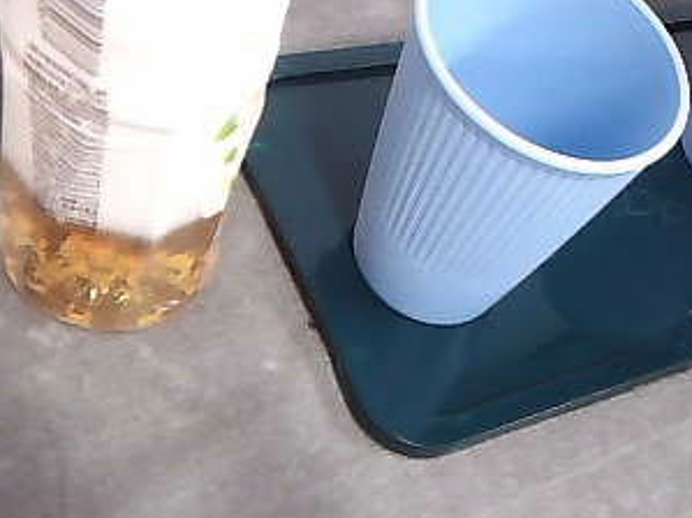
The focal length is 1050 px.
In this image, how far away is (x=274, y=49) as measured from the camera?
26.2cm

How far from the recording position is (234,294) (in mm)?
360

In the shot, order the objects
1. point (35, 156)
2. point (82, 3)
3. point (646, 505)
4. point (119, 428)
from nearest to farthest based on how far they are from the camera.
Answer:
1. point (82, 3)
2. point (35, 156)
3. point (119, 428)
4. point (646, 505)

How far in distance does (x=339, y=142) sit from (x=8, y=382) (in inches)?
5.81

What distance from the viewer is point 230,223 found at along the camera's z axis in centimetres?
37.6

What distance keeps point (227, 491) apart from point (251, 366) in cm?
4.4

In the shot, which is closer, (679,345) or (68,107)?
(68,107)

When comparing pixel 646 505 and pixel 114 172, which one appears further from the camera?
pixel 646 505

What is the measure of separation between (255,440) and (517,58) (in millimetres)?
150

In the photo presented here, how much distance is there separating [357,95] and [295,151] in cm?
4.1

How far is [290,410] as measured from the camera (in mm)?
342

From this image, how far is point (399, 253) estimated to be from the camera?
1.118ft

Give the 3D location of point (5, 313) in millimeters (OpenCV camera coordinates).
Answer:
(-103, 17, 337)

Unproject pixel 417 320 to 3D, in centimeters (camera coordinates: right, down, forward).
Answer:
(2.5, 2.1, 36.7)

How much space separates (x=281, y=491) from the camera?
1.071 feet

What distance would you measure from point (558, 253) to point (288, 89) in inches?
4.76

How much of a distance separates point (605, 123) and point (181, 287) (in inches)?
5.64

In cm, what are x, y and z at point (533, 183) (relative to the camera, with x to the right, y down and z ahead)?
(5.1, -2.1, 28.3)

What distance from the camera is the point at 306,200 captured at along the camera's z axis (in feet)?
1.257

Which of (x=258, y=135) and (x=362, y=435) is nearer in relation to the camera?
(x=362, y=435)

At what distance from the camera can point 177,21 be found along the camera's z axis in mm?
230

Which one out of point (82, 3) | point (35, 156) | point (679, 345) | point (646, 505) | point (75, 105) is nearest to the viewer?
point (82, 3)

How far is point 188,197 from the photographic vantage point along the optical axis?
289mm
